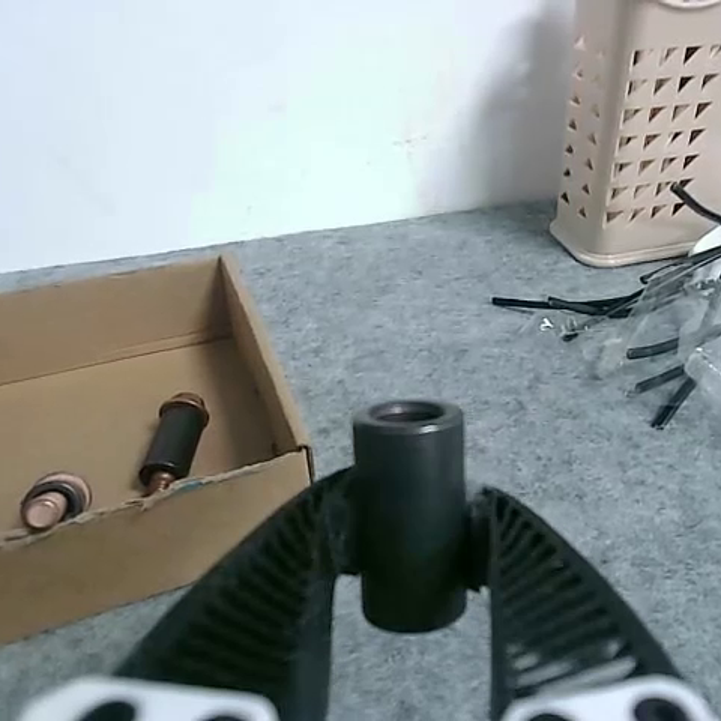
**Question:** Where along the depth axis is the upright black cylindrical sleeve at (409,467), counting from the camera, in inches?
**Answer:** approximately 4.4 inches

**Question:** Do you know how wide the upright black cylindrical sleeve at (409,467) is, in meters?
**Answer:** approximately 0.020 meters

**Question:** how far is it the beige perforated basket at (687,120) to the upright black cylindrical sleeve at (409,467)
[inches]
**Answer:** approximately 14.6 inches

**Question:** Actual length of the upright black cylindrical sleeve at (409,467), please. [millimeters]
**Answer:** approximately 41 millimeters

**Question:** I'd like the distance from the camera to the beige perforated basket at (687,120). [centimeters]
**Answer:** approximately 41.2 centimeters

